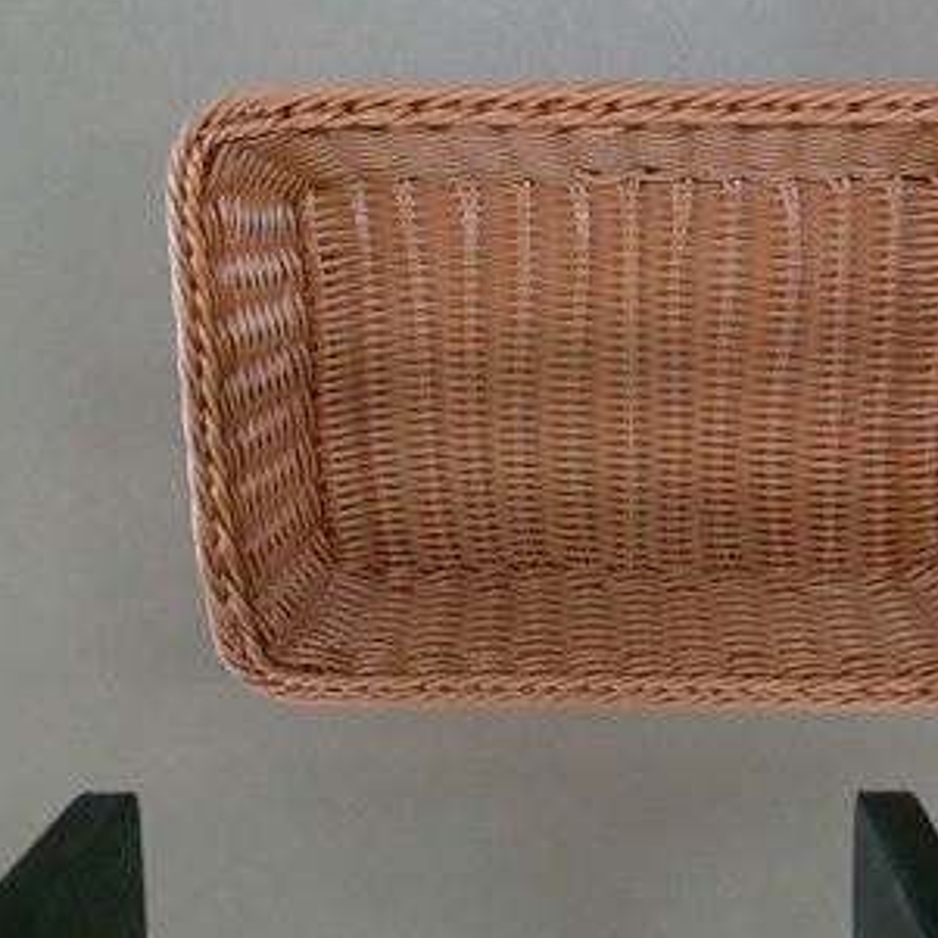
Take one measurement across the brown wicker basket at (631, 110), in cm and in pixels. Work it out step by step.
True size ≈ 23.8 cm
Edge pixels: (635, 85), (635, 702)
Size in the image = 702 − 85 = 617 px
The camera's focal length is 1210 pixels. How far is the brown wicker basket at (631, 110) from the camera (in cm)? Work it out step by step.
Depth = focal length × true size / size in the image = 1210 × 23.8 / 617 = 46.7 cm
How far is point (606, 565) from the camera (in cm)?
53.2
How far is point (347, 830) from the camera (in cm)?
56.5
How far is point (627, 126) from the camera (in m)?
0.437
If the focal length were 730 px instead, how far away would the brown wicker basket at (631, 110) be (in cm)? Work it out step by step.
Depth = focal length × true size / size in the image = 730 × 23.8 / 617 = 28.2 cm
